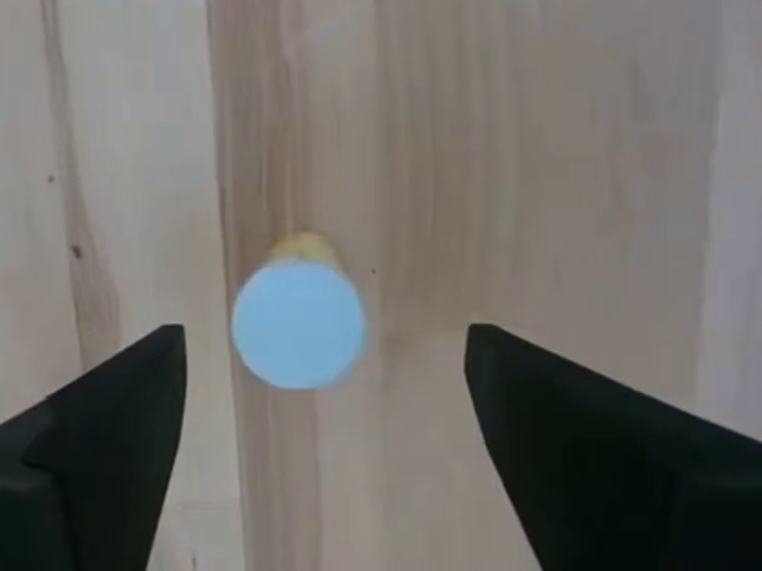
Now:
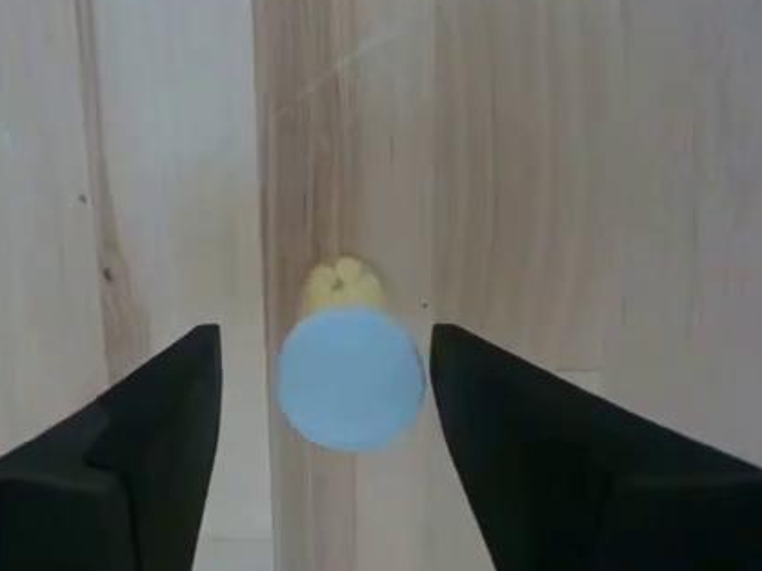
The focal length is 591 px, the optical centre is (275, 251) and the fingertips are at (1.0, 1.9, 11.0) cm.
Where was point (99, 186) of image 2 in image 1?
[66, 167]
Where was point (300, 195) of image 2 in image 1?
[256, 173]
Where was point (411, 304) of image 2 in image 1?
[362, 270]
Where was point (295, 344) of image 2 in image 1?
[249, 294]
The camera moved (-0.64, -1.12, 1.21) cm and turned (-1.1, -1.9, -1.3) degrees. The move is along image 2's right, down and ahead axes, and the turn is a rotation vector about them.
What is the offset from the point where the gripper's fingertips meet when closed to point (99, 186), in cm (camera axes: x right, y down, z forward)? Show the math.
Match in image 1: (66, 167)
Lens distortion: small
Without the rotation = (66, 167) rotated by (1.1, 1.9, 1.3) degrees = (89, 152)
Shift in y = 152 - 186 = -34 px
Pixels from centre = 152 - 251 = -99 px
Depth = (focal length * move down - pixels from centre * move ahead) / shift = (591 * (-1.12) - (-99) * 1.21) / (-34) = (-661.92 - (-119.79)) / (-34) = -542.13 / (-34) = 15.9 cm
Right of the camera = (x - centre x) * depth / focal length = (99 - 275) * 15.9 / 591 = -4.7 cm
Down from the camera = (y - centre y) * depth / focal length = (186 - 251) * 15.9 / 591 = -1.7 cm
Offset = (right, down, depth) - fingertips = (-4.7, -1.7, 15.9) - (1.0, 1.9, 11.0) = (-5.7, -3.6, 4.9) cm
Would the fingertips close on that exact spot? no
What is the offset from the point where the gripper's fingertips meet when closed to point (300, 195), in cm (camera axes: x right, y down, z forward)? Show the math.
Match in image 1: (256, 173)
Lens distortion: small
Without the rotation = (256, 173) rotated by (1.1, 1.9, 1.3) degrees = (277, 161)
Shift in y = 161 - 195 = -34 px
Pixels from centre = 161 - 251 = -90 px
Depth = (focal length * move down - pixels from centre * move ahead) / shift = (591 * (-1.12) - (-90) * 1.21) / (-34) = (-661.92 - (-108.9)) / (-34) = -553.02 / (-34) = 16.3 cm
Right of the camera = (x - centre x) * depth / focal length = (300 - 275) * 16.3 / 591 = 0.7 cm
Down from the camera = (y - centre y) * depth / focal length = (195 - 251) * 16.3 / 591 = -1.5 cm
Offset = (right, down, depth) - fingertips = (0.7, -1.5, 16.3) - (1.0, 1.9, 11.0) = (-0.3, -3.4, 5.3) cm
Would the fingertips close on that exact spot? no
